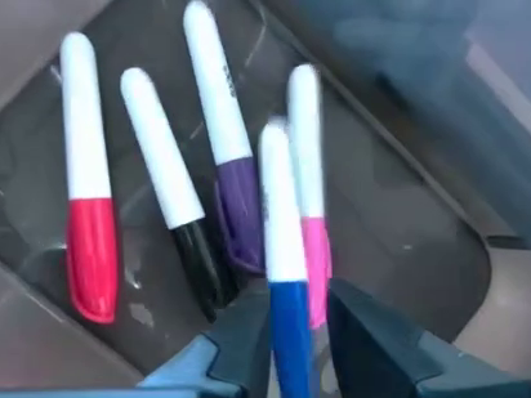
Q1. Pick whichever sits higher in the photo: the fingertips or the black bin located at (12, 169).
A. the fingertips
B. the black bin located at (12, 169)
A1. B. the black bin located at (12, 169)

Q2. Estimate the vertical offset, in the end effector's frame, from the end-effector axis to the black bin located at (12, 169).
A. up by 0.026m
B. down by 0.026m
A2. A. up by 0.026m

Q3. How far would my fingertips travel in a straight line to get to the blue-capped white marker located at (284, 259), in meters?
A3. 0.012m

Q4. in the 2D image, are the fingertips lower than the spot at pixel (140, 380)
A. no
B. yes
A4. A. no

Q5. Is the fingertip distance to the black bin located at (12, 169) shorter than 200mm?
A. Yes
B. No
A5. A. Yes

